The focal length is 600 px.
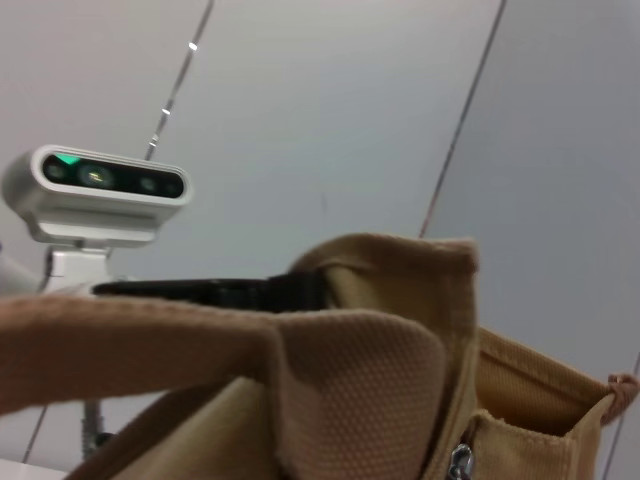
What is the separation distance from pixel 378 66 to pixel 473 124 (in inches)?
6.36

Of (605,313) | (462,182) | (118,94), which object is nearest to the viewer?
(605,313)

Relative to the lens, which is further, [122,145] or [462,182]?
[462,182]

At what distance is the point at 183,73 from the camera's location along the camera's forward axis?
738mm

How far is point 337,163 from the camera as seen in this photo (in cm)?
81.4

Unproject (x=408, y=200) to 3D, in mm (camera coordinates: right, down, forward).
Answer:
(115, -58, 854)

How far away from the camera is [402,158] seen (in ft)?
2.779

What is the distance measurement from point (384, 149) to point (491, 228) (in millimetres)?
184

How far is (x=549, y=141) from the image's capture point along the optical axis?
73.9cm

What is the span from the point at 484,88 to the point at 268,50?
1.047 feet

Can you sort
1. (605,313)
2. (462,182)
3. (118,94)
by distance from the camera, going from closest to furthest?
(605,313) < (118,94) < (462,182)

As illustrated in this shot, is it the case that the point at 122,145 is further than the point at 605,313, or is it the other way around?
the point at 122,145

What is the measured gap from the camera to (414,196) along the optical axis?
857mm

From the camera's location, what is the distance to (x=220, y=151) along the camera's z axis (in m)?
0.759

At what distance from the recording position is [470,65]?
0.879m

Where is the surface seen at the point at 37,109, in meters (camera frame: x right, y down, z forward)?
(-0.324, -0.148, 0.686)

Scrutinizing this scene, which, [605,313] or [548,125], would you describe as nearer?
[605,313]

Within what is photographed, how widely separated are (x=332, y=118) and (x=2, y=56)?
391 millimetres

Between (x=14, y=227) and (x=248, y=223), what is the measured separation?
267mm

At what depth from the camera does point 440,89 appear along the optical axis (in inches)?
33.98

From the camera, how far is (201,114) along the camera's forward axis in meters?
0.749

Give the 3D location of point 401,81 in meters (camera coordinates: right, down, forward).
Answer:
(0.103, -0.222, 0.841)

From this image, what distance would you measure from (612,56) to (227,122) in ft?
1.514
